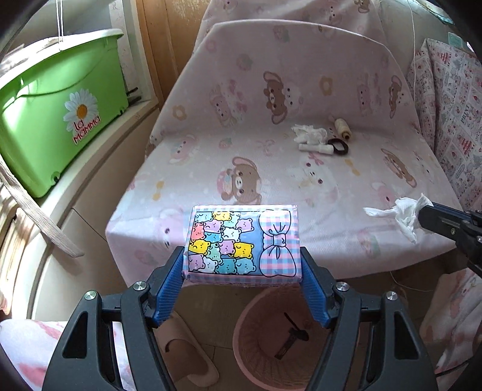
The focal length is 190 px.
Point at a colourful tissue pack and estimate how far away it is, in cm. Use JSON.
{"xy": [242, 242], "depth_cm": 10.5}
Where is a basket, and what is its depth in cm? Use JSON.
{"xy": [277, 340], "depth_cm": 39.3}
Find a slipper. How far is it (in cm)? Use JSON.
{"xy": [184, 352], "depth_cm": 32.8}
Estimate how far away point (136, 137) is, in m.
0.432
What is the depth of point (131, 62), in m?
0.384
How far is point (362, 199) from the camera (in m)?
0.185
